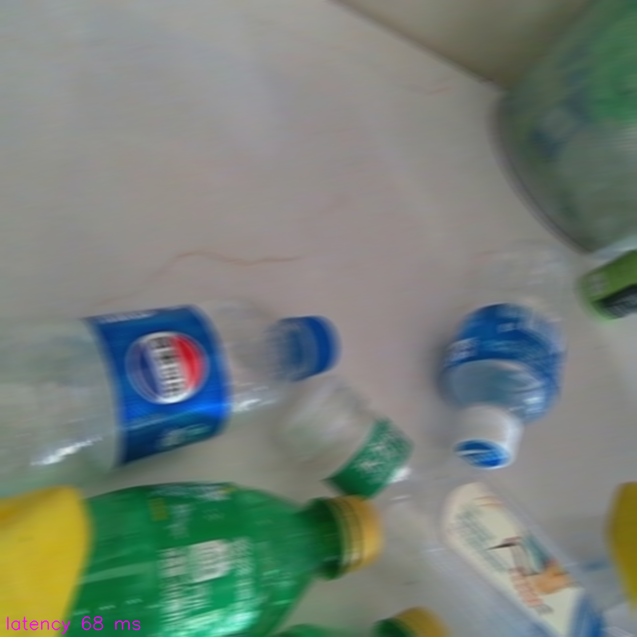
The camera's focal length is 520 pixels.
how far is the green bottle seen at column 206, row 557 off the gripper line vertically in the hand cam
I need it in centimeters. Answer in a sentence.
The up/down move of the end effector in its own frame that lines it up with the green bottle seen at column 206, row 557 is 6.5 centimeters down.

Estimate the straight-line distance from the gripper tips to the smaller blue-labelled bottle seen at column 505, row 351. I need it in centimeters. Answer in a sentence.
From the fingertips, the distance to the smaller blue-labelled bottle seen at column 505, row 351 comes to 21.7 centimeters.

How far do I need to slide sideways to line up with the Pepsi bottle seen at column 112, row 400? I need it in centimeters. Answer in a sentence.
Laterally, the Pepsi bottle seen at column 112, row 400 lies away from the gripper tips by 7.6 centimeters to the left.

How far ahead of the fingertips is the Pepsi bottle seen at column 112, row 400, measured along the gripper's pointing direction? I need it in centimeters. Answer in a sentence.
The Pepsi bottle seen at column 112, row 400 lies ahead of the gripper tips, along the gripper axis, by 7.3 centimeters.

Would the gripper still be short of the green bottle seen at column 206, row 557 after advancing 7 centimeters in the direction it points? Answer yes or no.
no

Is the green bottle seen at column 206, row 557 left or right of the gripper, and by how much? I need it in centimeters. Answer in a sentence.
Relative to the jaws, the side-to-side position of the green bottle seen at column 206, row 557 is 4.3 centimeters to the left.

